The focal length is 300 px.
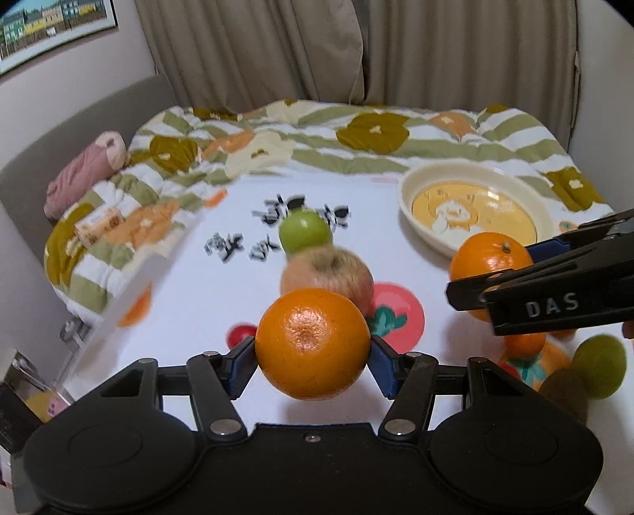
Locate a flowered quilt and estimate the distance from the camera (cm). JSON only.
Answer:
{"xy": [356, 134], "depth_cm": 92.2}

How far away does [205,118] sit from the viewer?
1.249 m

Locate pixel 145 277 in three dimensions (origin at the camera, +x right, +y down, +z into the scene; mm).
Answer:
(-187, 3, 294)

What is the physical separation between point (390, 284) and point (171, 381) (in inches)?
8.70

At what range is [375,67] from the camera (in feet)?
3.337

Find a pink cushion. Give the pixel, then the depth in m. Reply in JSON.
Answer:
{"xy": [85, 172], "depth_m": 0.782}

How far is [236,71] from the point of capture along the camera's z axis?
1233 mm

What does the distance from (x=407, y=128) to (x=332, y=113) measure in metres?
0.365

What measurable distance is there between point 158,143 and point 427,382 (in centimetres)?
129.9

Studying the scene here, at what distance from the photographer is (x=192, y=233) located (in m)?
0.373

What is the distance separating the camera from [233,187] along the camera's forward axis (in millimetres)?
448

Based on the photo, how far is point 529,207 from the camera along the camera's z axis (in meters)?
0.299

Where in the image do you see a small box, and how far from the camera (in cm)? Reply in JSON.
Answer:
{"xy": [101, 226], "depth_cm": 70.6}

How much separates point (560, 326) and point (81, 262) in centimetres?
95.5

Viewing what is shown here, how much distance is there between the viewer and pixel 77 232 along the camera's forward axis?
0.667 metres

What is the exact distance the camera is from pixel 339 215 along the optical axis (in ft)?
1.170

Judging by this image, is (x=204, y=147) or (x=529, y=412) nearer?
(x=529, y=412)

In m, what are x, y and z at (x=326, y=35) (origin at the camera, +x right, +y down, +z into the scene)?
(0.055, -0.966, 0.903)

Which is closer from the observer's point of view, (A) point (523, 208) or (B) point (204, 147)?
(A) point (523, 208)

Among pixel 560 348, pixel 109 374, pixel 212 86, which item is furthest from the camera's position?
pixel 212 86
